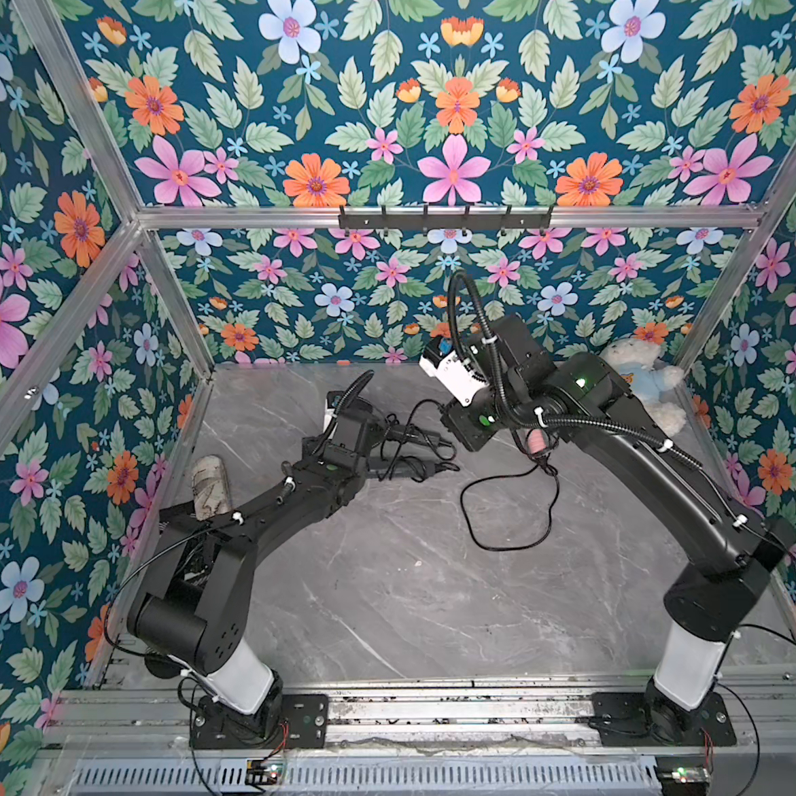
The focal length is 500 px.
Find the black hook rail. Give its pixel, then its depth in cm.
(384, 221), 93.4 cm
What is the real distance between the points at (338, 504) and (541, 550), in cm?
44.3
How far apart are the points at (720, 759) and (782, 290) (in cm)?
79.7
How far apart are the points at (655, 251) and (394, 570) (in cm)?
82.6
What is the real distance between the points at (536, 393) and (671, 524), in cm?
17.6
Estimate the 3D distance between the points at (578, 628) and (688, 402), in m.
0.666
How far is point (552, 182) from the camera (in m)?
0.916
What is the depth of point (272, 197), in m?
0.931
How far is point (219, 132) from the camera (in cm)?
84.0
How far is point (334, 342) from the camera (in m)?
1.214
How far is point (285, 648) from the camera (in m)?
0.826
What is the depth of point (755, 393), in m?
1.011
